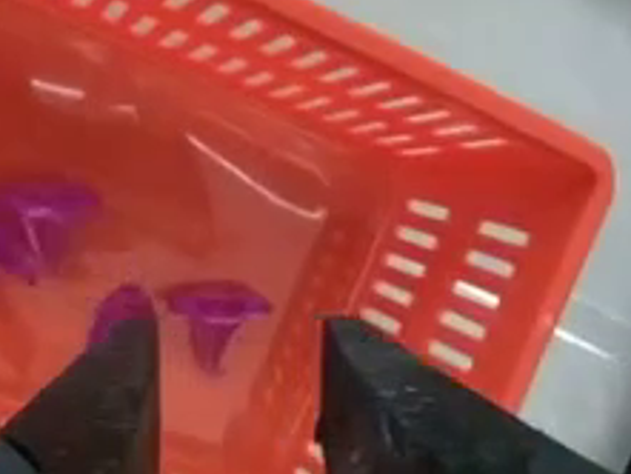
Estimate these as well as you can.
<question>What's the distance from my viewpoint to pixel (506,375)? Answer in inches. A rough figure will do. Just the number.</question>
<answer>7</answer>
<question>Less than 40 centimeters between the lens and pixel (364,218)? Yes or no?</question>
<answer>Yes.</answer>
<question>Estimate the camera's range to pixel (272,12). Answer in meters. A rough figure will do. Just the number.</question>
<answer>0.16</answer>
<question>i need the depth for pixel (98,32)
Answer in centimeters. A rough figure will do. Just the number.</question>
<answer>20</answer>
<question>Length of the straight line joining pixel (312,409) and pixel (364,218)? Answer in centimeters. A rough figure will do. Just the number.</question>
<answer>5</answer>
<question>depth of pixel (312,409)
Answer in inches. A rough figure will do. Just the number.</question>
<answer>9</answer>
